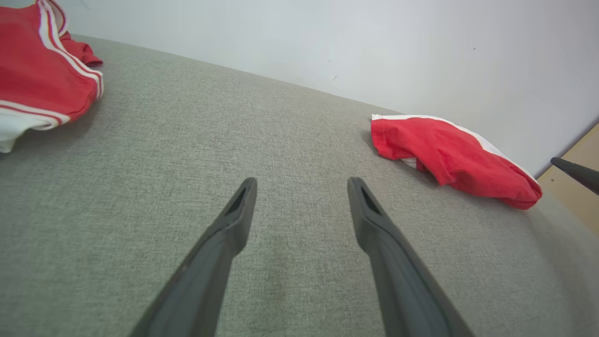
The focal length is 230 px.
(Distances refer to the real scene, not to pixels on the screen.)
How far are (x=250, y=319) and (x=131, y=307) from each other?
6.2 centimetres

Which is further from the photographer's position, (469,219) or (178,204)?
(469,219)

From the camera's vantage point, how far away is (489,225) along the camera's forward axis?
25.8cm

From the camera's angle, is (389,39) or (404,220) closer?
(404,220)

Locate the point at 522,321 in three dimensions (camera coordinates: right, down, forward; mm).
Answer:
(198, 141, 183)

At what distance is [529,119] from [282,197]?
1.157 metres

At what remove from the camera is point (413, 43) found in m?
0.605

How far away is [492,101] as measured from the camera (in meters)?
0.765

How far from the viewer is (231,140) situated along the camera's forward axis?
8.56 inches

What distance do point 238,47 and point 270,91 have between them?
271mm

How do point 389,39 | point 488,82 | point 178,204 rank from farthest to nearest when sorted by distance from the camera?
point 488,82 → point 389,39 → point 178,204

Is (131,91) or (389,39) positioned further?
(389,39)

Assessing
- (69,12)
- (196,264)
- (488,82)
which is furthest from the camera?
(488,82)

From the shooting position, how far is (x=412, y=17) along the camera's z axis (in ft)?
1.852

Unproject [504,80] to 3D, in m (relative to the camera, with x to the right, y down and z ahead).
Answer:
(0.689, -0.267, 0.723)

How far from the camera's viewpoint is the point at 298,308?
0.139m

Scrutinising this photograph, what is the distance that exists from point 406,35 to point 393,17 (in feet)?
0.208

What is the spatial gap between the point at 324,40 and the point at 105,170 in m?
0.547

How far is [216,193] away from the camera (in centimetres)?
17.2

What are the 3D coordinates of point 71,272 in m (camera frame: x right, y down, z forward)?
(-0.118, 0.058, 0.112)

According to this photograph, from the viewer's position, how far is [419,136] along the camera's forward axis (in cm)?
27.7

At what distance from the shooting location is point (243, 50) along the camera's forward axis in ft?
1.775

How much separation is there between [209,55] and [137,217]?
0.495 metres
